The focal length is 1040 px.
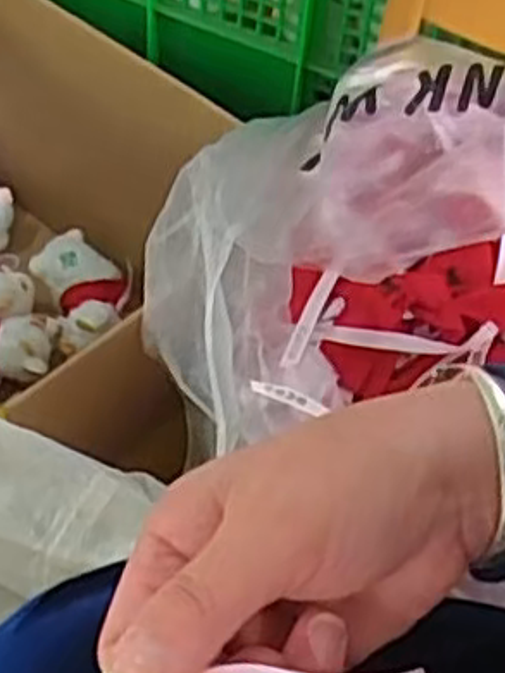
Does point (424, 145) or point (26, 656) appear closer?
point (26, 656)

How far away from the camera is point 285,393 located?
0.56m

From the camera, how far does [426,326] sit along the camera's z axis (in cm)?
63.3

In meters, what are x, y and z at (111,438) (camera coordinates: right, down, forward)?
(-0.095, 0.068, 0.693)

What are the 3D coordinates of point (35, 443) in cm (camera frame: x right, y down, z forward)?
(-12.5, 6.1, 59.4)

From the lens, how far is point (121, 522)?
0.60 m

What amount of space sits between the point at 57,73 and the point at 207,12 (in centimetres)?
15.7

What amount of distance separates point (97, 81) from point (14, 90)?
14.8 centimetres

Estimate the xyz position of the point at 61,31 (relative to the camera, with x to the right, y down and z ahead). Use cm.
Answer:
(-16.2, -25.9, 86.6)

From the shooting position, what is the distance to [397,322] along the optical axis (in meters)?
0.62

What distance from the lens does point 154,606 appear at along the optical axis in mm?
276

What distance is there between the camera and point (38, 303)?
1.02 meters

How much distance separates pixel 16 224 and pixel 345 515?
87.9 centimetres

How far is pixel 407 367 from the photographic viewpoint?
63.0cm

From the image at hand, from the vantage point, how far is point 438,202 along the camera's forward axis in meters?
0.62

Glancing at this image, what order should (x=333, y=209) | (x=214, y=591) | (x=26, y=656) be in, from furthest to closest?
(x=333, y=209), (x=26, y=656), (x=214, y=591)

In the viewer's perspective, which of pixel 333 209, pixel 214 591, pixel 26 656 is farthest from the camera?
pixel 333 209

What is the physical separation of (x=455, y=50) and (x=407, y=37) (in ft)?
0.10

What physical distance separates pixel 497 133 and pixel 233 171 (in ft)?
0.52

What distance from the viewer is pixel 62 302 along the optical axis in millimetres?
979

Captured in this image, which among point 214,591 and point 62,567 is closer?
point 214,591

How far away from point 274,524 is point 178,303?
1.209 ft

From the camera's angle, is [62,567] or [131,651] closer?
[131,651]
